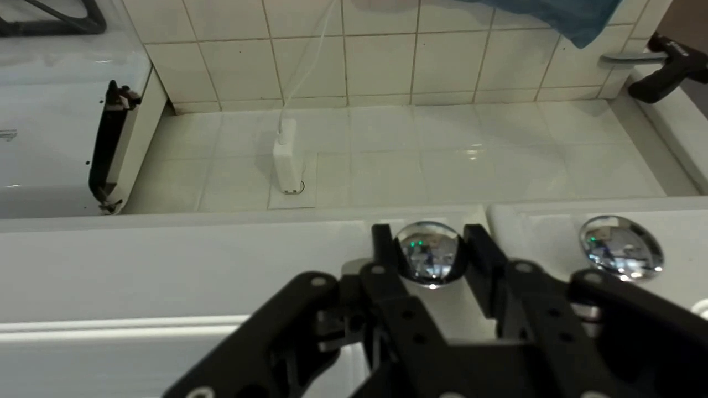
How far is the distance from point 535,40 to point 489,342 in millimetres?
682

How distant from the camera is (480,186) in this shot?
0.649 meters

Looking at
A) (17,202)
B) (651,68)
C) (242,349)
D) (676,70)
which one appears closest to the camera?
(242,349)

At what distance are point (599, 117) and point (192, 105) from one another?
0.742 m

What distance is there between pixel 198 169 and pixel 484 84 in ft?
1.698

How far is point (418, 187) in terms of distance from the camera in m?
0.648

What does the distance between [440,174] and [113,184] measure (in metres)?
0.483

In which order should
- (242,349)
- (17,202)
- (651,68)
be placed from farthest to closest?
1. (651,68)
2. (17,202)
3. (242,349)

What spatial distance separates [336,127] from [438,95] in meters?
0.197

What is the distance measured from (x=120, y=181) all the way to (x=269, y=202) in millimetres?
206

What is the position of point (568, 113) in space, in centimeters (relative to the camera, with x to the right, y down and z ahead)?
(38.8, -16.2, 74.3)

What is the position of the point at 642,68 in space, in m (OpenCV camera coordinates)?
(0.493, -0.231, 0.701)

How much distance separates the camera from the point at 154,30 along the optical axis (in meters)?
0.627

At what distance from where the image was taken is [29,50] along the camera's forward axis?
645mm

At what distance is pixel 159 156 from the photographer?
693 mm

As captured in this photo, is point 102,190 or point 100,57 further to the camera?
point 100,57

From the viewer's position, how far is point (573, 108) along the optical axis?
750mm

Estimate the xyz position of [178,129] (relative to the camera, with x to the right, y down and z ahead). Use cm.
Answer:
(-32.1, -13.2, 73.1)

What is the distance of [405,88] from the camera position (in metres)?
0.725

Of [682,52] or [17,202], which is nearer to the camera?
[17,202]

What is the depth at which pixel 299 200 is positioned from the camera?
0.633 meters

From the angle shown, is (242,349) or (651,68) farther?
(651,68)

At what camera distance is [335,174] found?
0.665 metres
